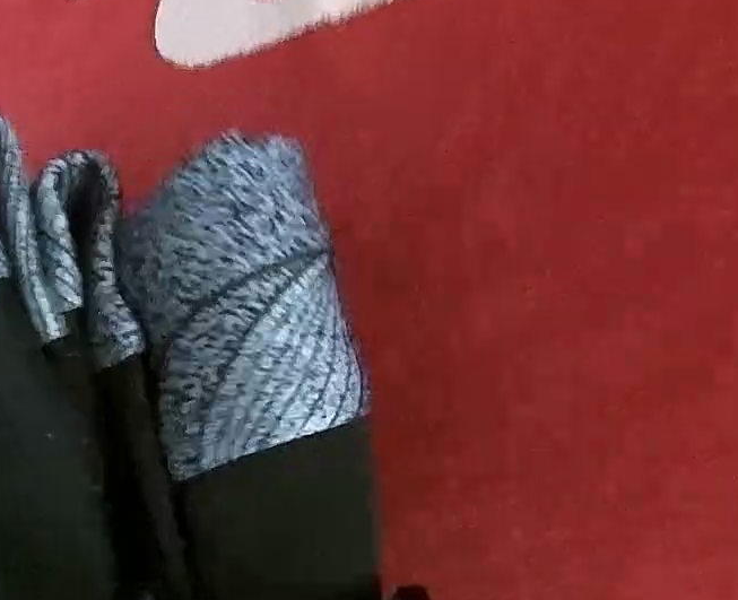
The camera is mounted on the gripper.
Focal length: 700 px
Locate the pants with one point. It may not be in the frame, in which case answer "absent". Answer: column 79, row 452
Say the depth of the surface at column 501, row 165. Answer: about 5.8 inches
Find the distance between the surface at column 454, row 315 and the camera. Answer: about 6.0 inches
